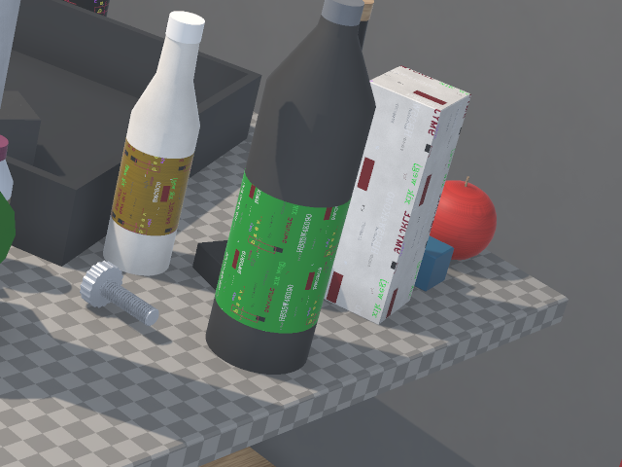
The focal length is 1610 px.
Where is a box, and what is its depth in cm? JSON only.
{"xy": [396, 192], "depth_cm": 139.1}
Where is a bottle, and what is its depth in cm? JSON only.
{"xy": [293, 198], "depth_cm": 124.8}
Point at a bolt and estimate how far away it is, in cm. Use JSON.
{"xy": [110, 290], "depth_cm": 133.4}
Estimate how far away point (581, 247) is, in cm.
191.9
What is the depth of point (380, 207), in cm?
140.2
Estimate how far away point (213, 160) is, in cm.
166.8
